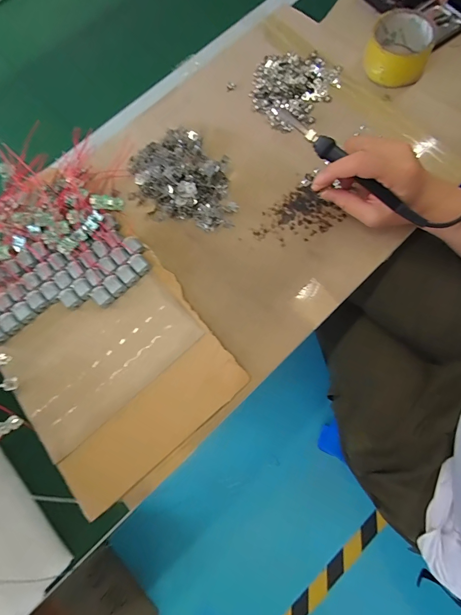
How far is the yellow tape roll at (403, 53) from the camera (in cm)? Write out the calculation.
Endpoints: (399, 9), (399, 88)
Actual span ~ 11.0 cm
Span in the image = 88 - 9 = 79 px
Focal length ~ 310 px
Depth = focal length * actual span / span in the image = 310 * 11.0 / 79 = 43.2 cm
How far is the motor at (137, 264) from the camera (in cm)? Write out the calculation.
Endpoints: (132, 256), (145, 274)
Actual span ~ 2.8 cm
Span in the image = sqrt((145 - 132)**2 + (274 - 256)**2) = 22 px
Depth = focal length * actual span / span in the image = 310 * 2.8 / 22 = 39.5 cm
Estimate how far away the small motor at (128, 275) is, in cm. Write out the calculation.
Endpoints: (119, 266), (133, 283)
Actual span ~ 2.7 cm
Span in the image = sqrt((133 - 119)**2 + (283 - 266)**2) = 22 px
Depth = focal length * actual span / span in the image = 310 * 2.7 / 22 = 38.0 cm
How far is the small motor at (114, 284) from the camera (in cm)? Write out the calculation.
Endpoints: (106, 276), (121, 294)
Actual span ~ 2.8 cm
Span in the image = sqrt((121 - 106)**2 + (294 - 276)**2) = 23 px
Depth = focal length * actual span / span in the image = 310 * 2.8 / 23 = 37.7 cm
